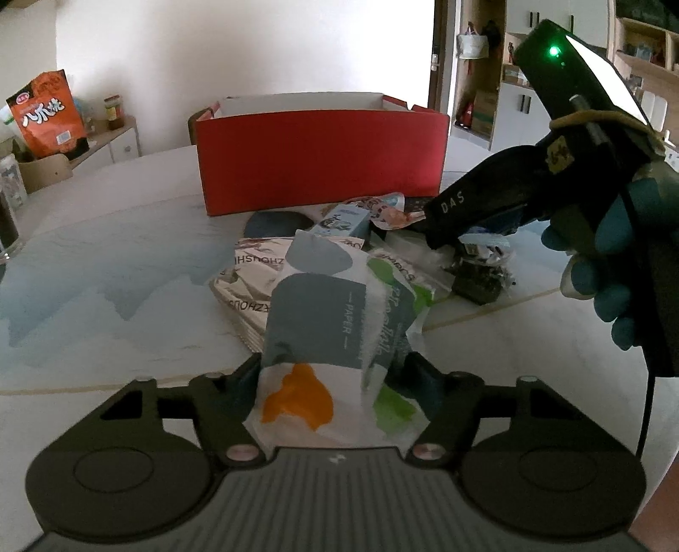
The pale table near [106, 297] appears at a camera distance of 219 mm.
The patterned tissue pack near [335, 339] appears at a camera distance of 120 mm.
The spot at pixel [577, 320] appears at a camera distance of 211 mm.
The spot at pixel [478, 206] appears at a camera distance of 149 mm.
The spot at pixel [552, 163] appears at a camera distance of 117 mm.
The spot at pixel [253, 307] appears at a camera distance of 183 mm.
